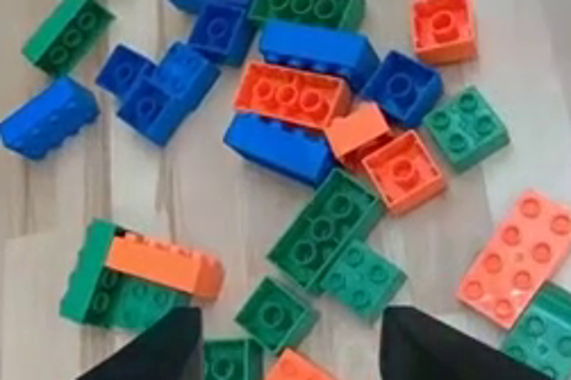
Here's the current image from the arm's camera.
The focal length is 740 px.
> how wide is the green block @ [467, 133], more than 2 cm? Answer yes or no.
Yes
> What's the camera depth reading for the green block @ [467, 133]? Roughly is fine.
About 38 cm
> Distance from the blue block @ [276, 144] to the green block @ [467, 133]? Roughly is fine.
About 10 cm
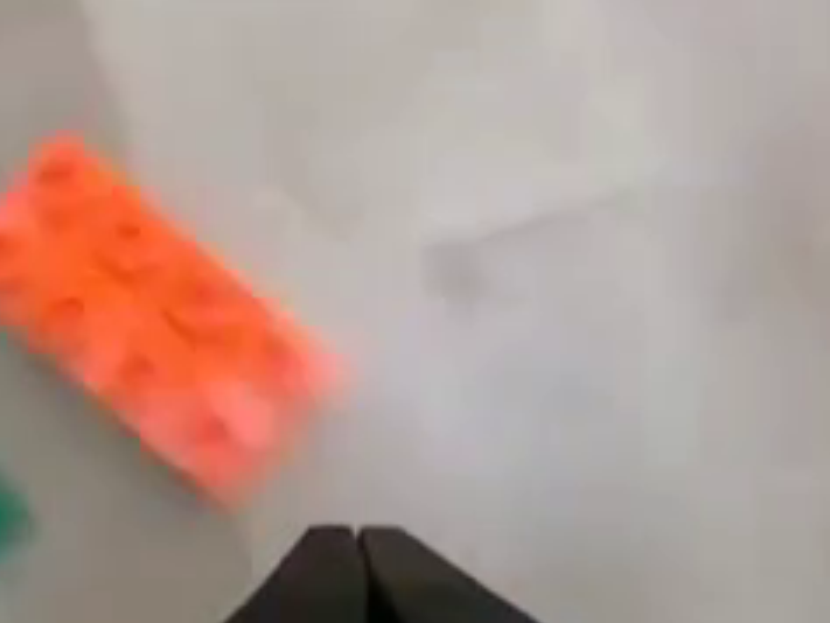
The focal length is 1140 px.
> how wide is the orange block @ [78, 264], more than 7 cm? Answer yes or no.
No
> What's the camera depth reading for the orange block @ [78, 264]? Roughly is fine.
About 20 cm
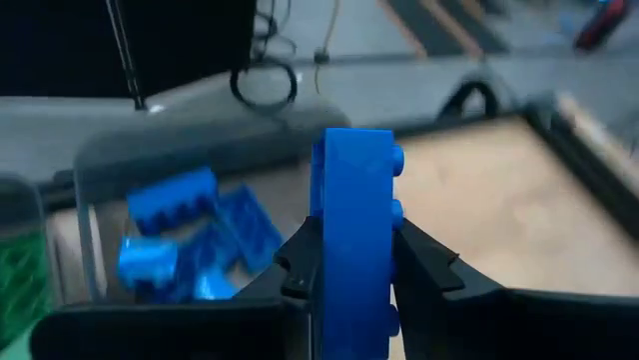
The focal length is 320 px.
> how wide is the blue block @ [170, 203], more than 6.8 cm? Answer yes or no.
No
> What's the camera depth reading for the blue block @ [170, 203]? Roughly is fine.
About 24 cm
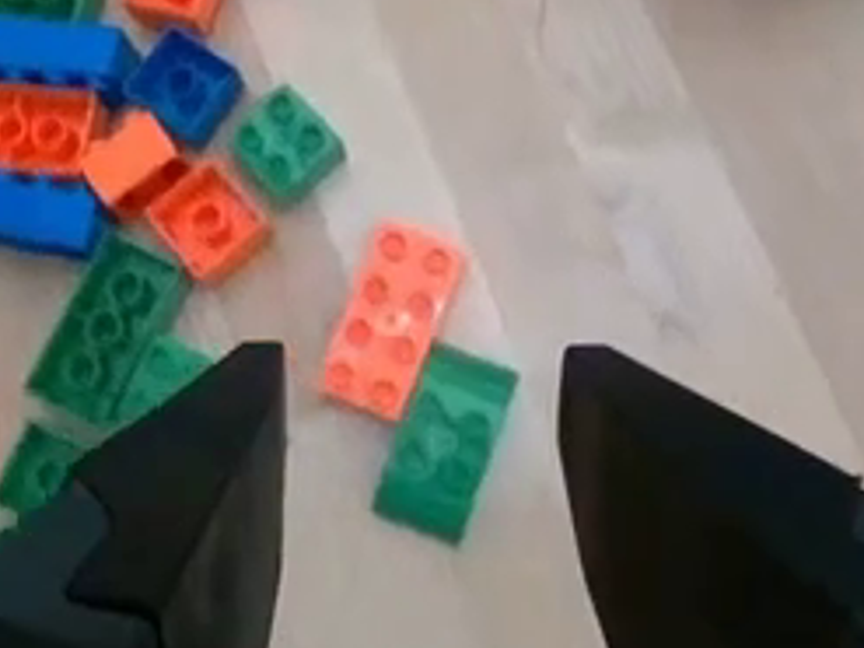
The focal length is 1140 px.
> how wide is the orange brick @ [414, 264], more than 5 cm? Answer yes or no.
No
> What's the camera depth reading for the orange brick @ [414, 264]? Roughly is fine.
About 40 cm
